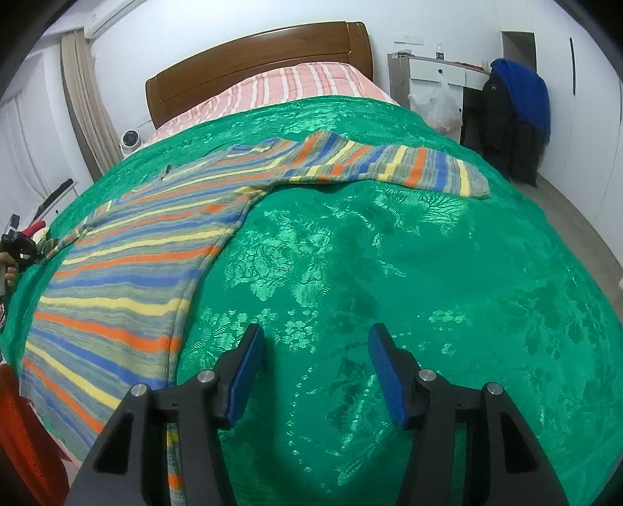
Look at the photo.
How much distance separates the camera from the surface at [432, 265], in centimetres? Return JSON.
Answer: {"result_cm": 14.9}
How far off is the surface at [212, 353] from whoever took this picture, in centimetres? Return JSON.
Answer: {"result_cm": 12.1}
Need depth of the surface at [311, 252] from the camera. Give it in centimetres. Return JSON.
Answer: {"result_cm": 17.1}
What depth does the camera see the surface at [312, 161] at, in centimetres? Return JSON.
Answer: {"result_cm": 29.7}
